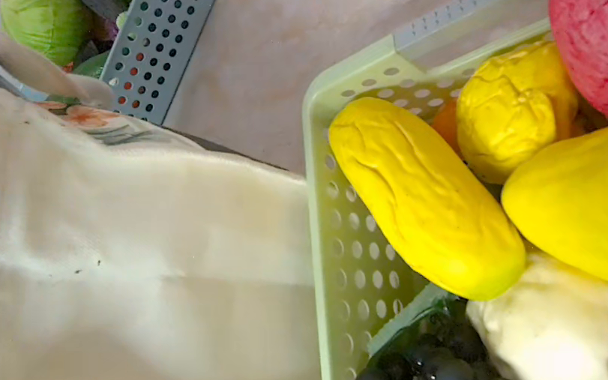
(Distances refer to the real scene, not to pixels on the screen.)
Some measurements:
<question>Straight-line distance, the point at 600,353 to the point at 383,158?</question>
<answer>Estimated: 11.1 centimeters.</answer>
<question>Give me the depth of the point at 187,257.</question>
<answer>23.1 centimeters from the camera.</answer>
<question>Let me check the distance from the point at 570,163 to the point at 607,23.</question>
<answer>The distance is about 4.5 centimeters.</answer>
<question>What's farther from the viewpoint: the point at 446,81 or the point at 600,353?</question>
<answer>The farther one is the point at 446,81.</answer>
<question>Estimate how far from the lens the point at 607,23 is.</question>
<answer>The depth is 15.7 centimeters.</answer>
<question>Depth to the point at 15,172, please.</question>
<answer>Somewhere near 19.3 centimeters.</answer>
